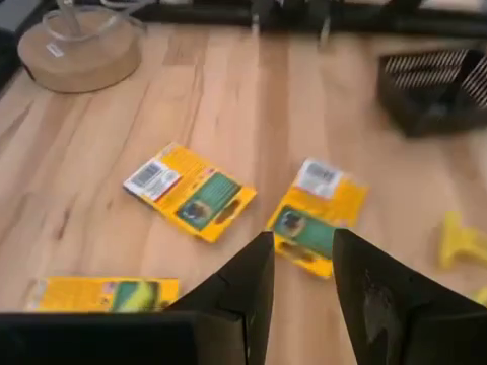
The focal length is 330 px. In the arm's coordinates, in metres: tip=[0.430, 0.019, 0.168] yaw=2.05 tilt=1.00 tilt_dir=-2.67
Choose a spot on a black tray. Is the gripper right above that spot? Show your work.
Black tray: pixel (454, 91)
Going straight down, the gripper lands at: (287, 353)
Offset right in the image ~ 0.234 m
Offset up in the image ~ 0.327 m
Image right, in the arm's axes = (cos(yaw), sin(yaw)) = (cos(2.05), sin(2.05)) = (-0.461, 0.887)
Image up, in the arm's axes = (-sin(yaw), cos(yaw)) = (-0.887, -0.461)
Move = offset right * image right + offset up * image up = 0.234 * (-0.461, 0.887) + 0.327 * (-0.887, -0.461) = (-0.398, 0.057) m
New position = tip + move = (0.430, 0.019) + (-0.398, 0.057) = (0.032, 0.076) m
Length of the move = sqrt((-0.398)**2 + 0.057**2) = 0.402 m
Lined up (within 0.02 m)? 0.402 >= 0.02, so no
